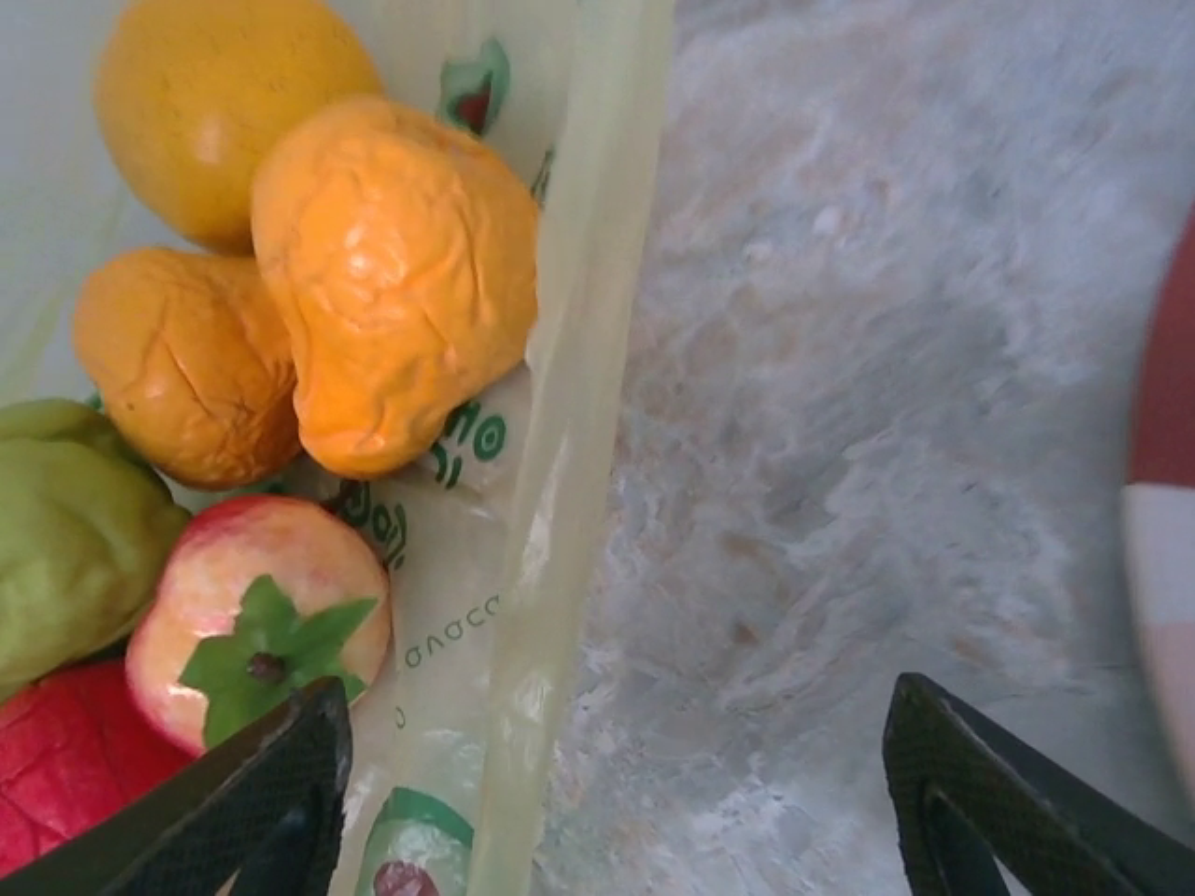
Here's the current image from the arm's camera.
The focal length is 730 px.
Tell me which of the round yellow-orange fruit at (396, 224) and the bag at (482, 531) sits nearer to the lens.
The round yellow-orange fruit.

What gripper opening do I need for the round yellow-orange fruit at (396, 224)? I need it in millimeters. Spell it out.
Fifty-six millimetres.

Depth to the bright green fruit at (94, 523), please. I need it in millimeters. Spell it out.
One hundred sixty-seven millimetres.

